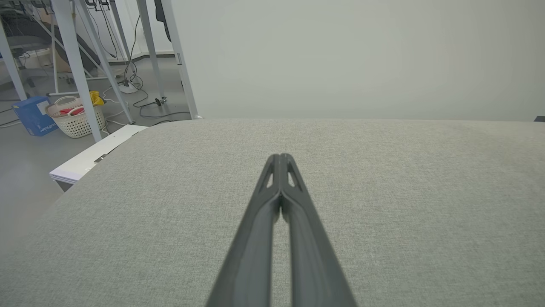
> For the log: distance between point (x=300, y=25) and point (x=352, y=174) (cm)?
About 45.6 cm.
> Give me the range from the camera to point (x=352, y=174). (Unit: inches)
About 11.6 in.
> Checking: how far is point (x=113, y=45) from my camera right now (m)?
About 2.203 m.
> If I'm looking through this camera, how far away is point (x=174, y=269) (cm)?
About 20.4 cm.
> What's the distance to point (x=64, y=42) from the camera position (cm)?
About 78.2 cm.
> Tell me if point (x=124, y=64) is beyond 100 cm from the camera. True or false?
True.
